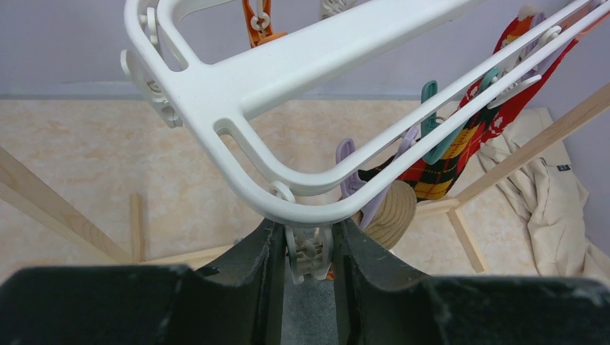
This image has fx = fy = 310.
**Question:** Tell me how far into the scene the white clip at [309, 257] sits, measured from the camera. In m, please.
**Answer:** 0.132 m

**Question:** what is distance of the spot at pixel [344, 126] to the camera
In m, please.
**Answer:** 0.715 m

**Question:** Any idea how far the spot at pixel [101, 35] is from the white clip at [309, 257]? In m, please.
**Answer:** 0.630 m

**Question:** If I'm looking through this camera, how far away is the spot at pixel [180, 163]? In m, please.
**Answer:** 0.595 m

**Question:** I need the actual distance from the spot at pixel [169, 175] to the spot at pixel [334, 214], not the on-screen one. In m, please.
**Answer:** 0.546 m

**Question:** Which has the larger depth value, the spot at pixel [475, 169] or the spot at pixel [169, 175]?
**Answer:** the spot at pixel [475, 169]

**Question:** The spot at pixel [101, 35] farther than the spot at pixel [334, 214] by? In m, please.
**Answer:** 0.448 m

